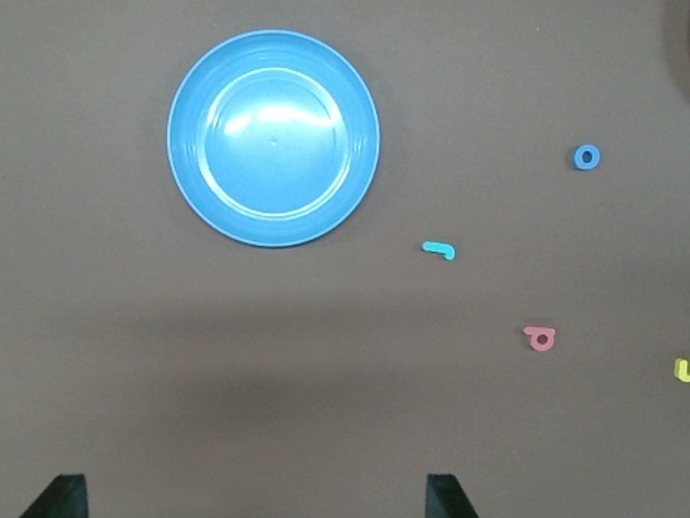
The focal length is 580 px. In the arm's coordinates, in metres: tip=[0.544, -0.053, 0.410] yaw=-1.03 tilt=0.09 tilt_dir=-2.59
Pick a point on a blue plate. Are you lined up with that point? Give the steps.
Blue plate: at (271, 119)
Where the gripper would land: (284, 259)
Gap right in the picture ≈ -0.009 m
Gap up in the picture ≈ 0.136 m
Picture right, in the arm's axes = (cos(yaw), sin(yaw)) = (cos(-1.03), sin(-1.03)) = (0.515, -0.857)
Picture up, in the arm's axes = (-sin(yaw), cos(yaw)) = (0.857, 0.515)
Move = gap right × picture right + gap up × picture up = -0.009 × (0.515, -0.857) + 0.136 × (0.857, 0.515) = (0.112, 0.078) m
Target = tip + move = (0.544, -0.053) + (0.112, 0.078) = (0.656, 0.025) m
Distance to move = √(0.112² + 0.078²) = 0.136 m
Lined up (within 0.02 m)? 0.136 ≥ 0.02, so no
